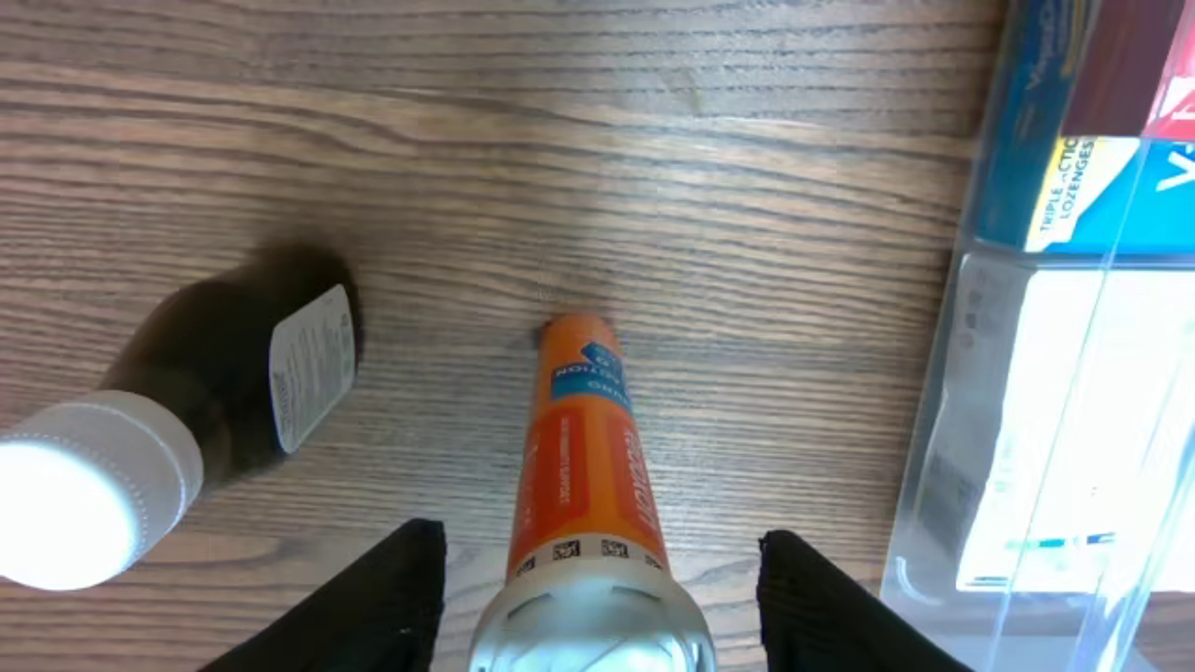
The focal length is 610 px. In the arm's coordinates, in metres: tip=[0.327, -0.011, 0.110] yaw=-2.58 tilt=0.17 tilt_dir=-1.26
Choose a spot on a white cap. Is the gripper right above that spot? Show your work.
White cap: pixel (101, 460)
Where the gripper would land: (593, 552)
Gap right in the image ≈ -0.082 m
Gap up in the image ≈ 0.011 m
Image right, in the arm's axes = (cos(yaw), sin(yaw)) = (cos(-2.58), sin(-2.58)) = (-0.846, -0.533)
Image up, in the arm's axes = (-sin(yaw), cos(yaw)) = (0.533, -0.846)
Move = gap right × image right + gap up × image up = -0.082 × (-0.846, -0.533) + 0.011 × (0.533, -0.846) = (0.075, 0.034) m
Target = tip + move = (0.327, -0.011) + (0.075, 0.034) = (0.402, 0.023) m
Length of the move = √(0.075² + 0.034²) = 0.082 m
Lined up (within 0.02 m)? 0.082 ≥ 0.02, so no
